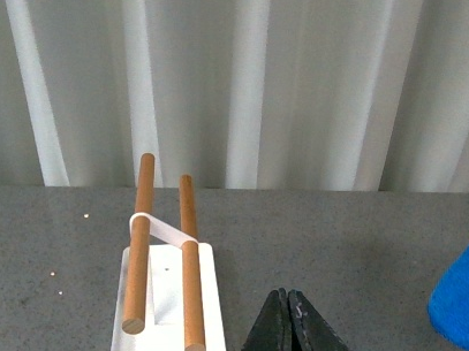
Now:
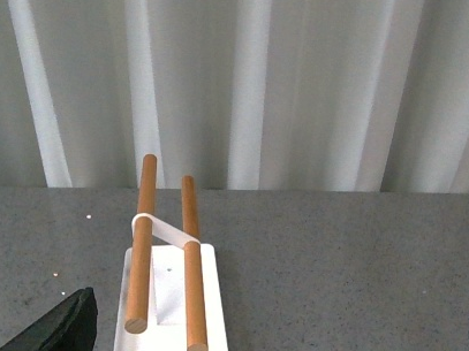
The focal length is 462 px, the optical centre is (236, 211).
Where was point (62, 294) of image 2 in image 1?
[59, 293]
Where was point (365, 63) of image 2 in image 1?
[364, 62]
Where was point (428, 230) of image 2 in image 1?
[426, 230]
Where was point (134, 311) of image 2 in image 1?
[131, 310]
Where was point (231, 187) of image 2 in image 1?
[229, 186]
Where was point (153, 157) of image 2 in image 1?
[151, 156]
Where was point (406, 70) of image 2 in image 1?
[404, 69]
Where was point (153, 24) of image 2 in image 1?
[151, 23]
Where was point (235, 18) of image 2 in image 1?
[233, 17]
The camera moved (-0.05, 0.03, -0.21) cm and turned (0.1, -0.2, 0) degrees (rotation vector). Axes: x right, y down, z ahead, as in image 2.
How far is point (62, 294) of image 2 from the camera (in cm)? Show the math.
Match in image 1: (59, 293)
Lens distortion: small
Without the rotation = (59, 293) rotated by (-0.1, 0.2, 0) degrees = (61, 294)
Disparity in x = 61 - 62 = -1 px, too small to triangulate
Depth ≈ 50.4 cm
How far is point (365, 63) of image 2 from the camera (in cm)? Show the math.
Match in image 1: (364, 62)
Lens distortion: small
Without the rotation = (364, 62) rotated by (-0.1, 0.2, 0) degrees = (366, 63)
Disparity in x = 366 - 365 = 1 px, too small to triangulate
Depth ≈ 63.2 cm
